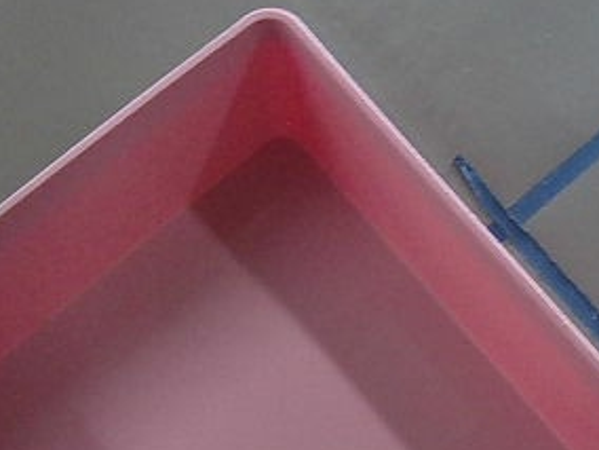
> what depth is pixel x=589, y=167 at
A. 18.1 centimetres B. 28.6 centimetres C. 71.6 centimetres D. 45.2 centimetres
D
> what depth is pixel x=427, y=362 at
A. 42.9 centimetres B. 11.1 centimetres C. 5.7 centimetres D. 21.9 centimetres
A
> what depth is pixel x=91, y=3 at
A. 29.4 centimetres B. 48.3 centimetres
B
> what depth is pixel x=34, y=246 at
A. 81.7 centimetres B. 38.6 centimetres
B
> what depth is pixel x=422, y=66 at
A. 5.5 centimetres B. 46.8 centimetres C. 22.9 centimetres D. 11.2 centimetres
B
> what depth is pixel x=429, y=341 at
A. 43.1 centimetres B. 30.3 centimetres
A
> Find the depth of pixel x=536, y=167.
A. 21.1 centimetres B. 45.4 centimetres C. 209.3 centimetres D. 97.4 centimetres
B
